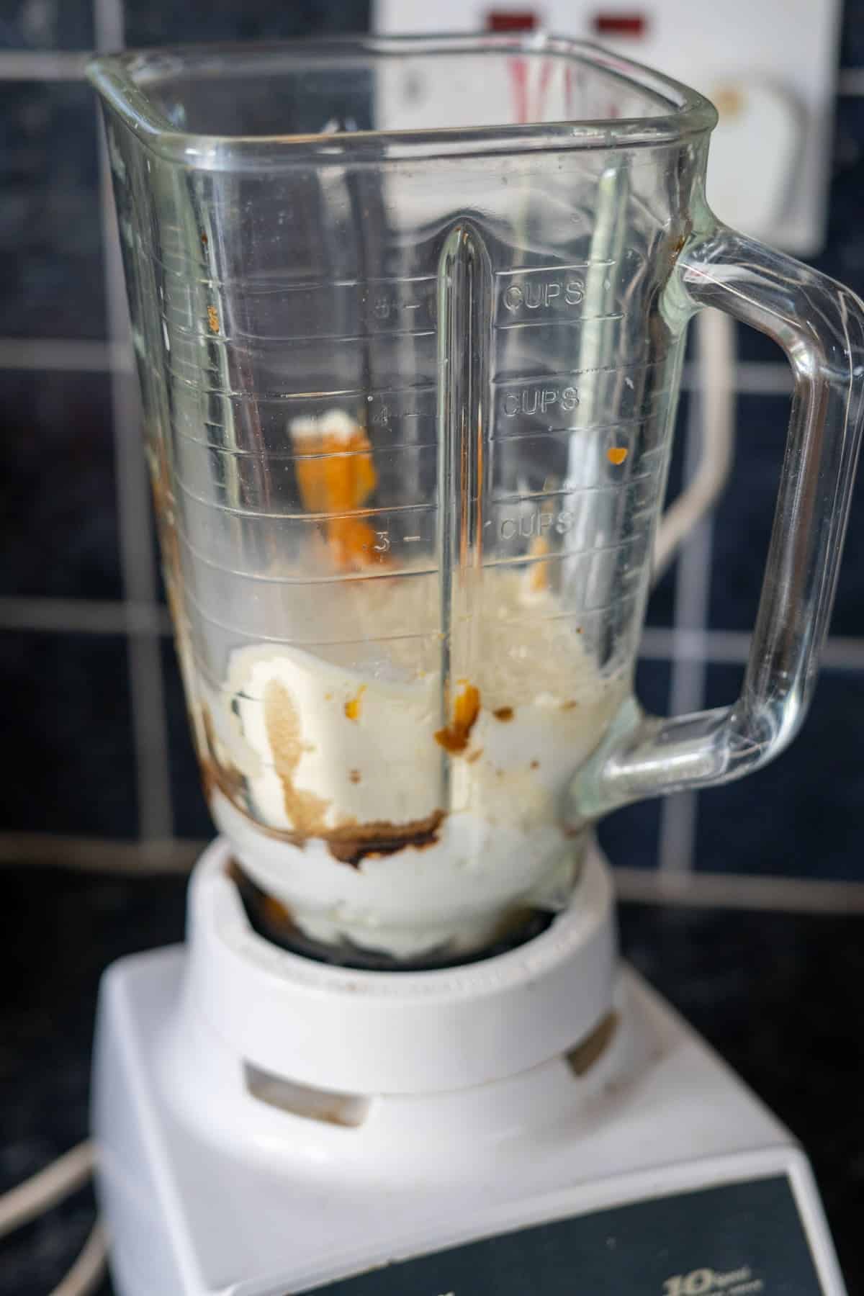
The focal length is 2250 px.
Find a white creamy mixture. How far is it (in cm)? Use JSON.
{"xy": [398, 770], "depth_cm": 55.5}
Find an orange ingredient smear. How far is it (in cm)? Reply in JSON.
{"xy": [340, 492], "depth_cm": 57.8}
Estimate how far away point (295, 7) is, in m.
0.728
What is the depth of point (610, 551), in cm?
55.8
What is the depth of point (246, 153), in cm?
49.3
